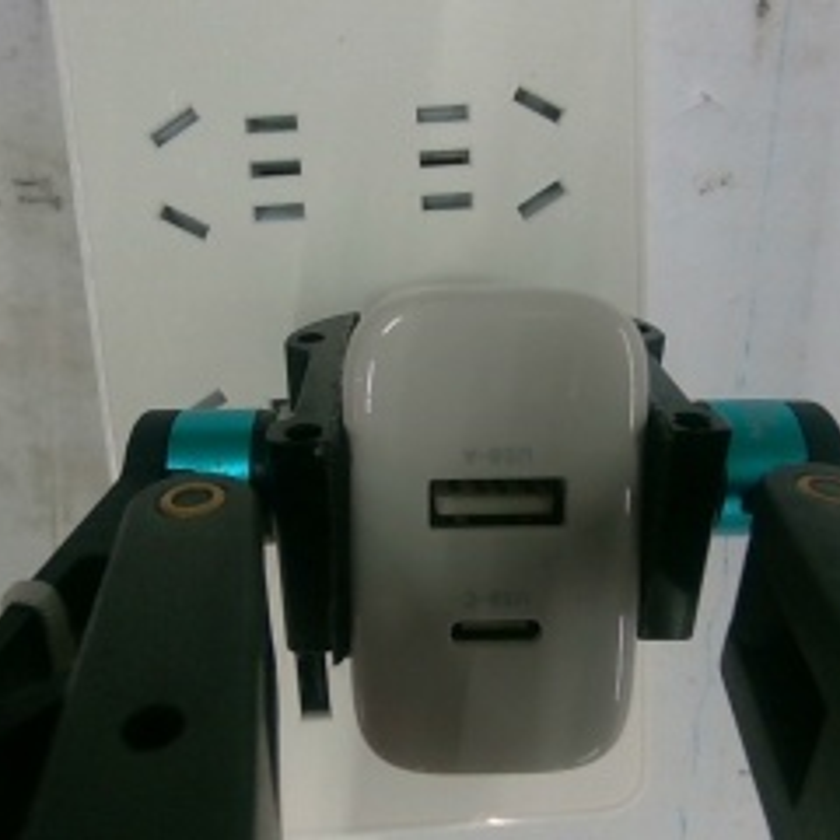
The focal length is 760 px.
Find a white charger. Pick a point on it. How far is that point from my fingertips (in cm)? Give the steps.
Where the fingertips would meet: at (464, 477), depth ≈ 11.2 cm
White charger: at (495, 376), depth ≈ 9.1 cm
Ahead = object depth − fingertip depth = 9.1 − 11.2 = -2.1 cm
Right of the fingertips ≈ 0.2 cm
Down from the fingertips ≈ -1.4 cm
Total distance = √(ahead² + right² + down²) = √((-2.1)² + 0.2² + (-1.4)²) = 2.5 cm
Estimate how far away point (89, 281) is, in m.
0.114
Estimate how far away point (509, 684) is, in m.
0.096
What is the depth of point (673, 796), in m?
0.165
